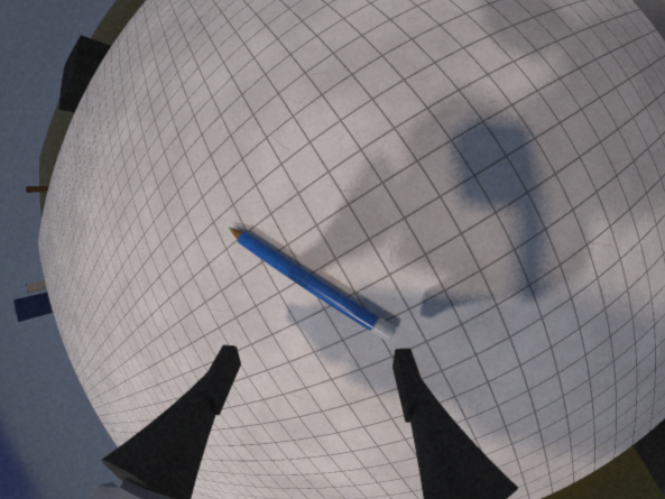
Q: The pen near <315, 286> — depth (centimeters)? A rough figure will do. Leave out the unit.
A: 14
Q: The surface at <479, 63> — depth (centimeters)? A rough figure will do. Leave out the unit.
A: 10
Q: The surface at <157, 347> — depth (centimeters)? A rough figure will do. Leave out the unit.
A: 21
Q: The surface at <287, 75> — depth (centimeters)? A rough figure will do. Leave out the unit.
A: 14
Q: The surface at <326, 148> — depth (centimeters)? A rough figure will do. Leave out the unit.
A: 14
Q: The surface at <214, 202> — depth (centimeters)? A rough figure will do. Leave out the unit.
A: 16
